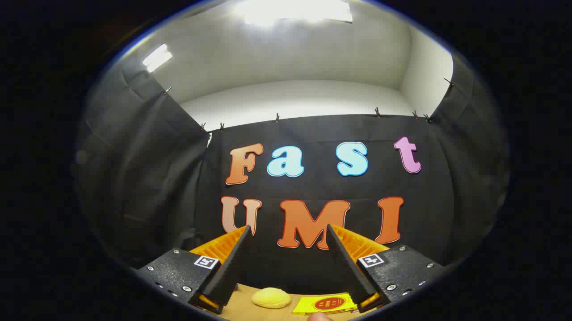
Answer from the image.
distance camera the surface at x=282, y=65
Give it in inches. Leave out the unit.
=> 67.2
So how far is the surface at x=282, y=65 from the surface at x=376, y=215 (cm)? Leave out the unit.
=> 237.1
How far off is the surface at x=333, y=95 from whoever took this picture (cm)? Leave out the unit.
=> 163.4
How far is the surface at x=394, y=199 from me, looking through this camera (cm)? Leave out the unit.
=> 61.8
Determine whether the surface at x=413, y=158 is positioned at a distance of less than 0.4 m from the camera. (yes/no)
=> no
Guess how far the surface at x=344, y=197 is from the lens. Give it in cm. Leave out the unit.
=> 71.2
